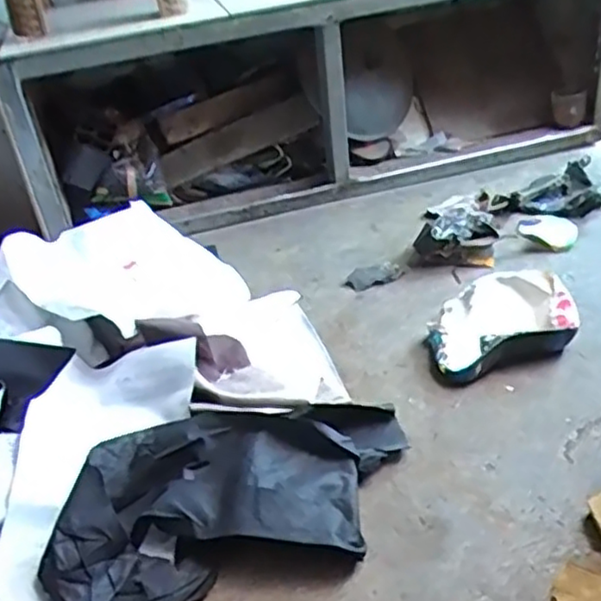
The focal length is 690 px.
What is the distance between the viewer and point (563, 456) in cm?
82.0

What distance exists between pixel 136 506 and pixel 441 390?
0.421m

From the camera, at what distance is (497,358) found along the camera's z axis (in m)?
0.943

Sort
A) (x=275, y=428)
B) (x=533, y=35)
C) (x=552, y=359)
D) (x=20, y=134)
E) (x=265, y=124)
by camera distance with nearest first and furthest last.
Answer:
1. (x=275, y=428)
2. (x=552, y=359)
3. (x=20, y=134)
4. (x=265, y=124)
5. (x=533, y=35)

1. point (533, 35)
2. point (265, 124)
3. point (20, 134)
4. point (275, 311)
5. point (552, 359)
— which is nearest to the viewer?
point (552, 359)

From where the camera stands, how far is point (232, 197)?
1.426 metres

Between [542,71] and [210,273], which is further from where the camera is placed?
[542,71]

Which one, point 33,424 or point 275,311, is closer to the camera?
point 33,424

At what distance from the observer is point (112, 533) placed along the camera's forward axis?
29.12 inches

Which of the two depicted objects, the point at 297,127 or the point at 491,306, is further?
the point at 297,127

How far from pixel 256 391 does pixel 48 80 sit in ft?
2.430

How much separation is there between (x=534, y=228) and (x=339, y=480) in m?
0.645

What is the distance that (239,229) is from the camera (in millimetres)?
1396

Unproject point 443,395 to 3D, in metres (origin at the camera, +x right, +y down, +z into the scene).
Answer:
(0.192, 0.127, 0.927)

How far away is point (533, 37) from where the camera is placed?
1622 millimetres

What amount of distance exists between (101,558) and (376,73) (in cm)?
109.6

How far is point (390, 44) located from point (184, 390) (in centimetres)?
95.8

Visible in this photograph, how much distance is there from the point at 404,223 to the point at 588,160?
37.5cm

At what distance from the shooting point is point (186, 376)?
0.926 m

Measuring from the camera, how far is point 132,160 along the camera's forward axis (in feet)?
4.566

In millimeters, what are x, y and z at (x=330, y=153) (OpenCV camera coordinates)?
(62, -301, 1403)

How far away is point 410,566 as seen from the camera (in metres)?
0.721

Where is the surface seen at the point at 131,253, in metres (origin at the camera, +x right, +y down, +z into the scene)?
(-0.282, -0.079, 1.135)
